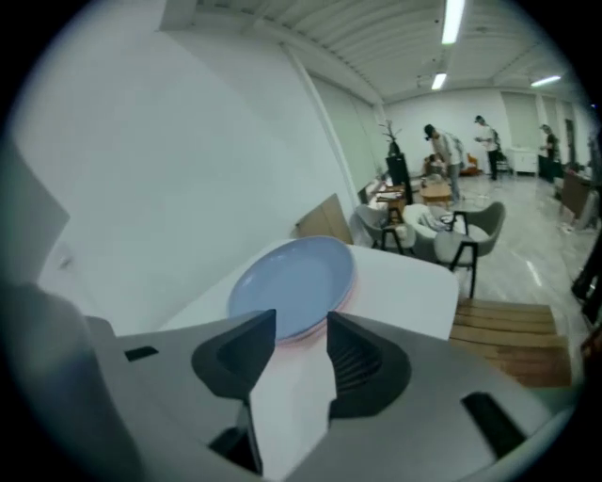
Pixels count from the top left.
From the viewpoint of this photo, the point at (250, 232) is 69.7 cm away.
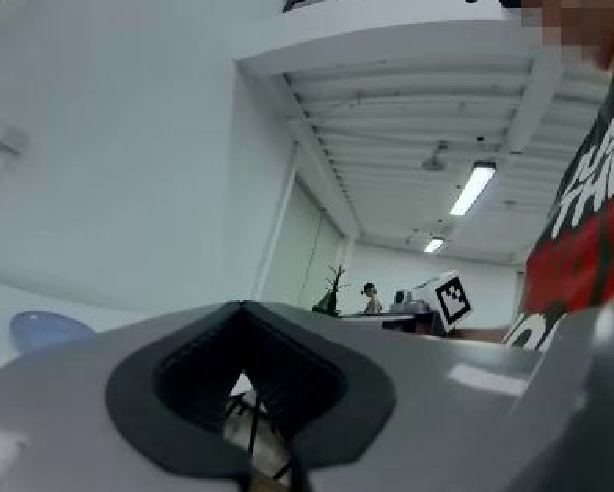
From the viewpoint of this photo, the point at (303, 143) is 225.1 cm away.
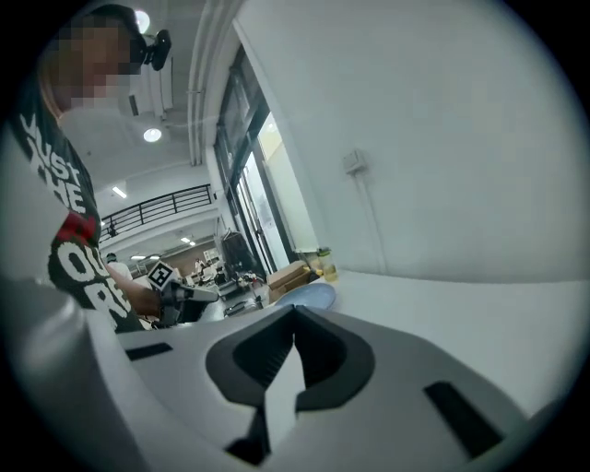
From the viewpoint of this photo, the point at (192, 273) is 501.0 cm away.
